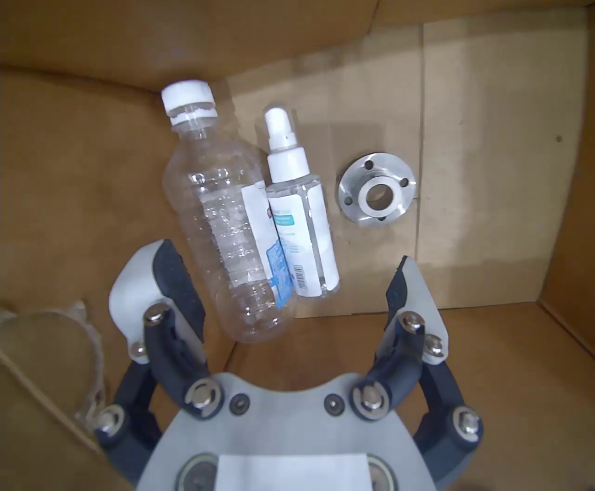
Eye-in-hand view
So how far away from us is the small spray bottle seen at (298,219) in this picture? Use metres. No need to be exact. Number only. 0.16
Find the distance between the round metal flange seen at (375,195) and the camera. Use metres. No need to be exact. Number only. 0.19
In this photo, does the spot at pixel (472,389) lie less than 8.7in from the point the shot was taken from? Yes
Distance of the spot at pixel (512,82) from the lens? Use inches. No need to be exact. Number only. 6
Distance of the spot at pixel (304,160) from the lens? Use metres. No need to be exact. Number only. 0.16
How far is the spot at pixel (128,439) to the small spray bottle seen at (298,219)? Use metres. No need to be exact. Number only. 0.14
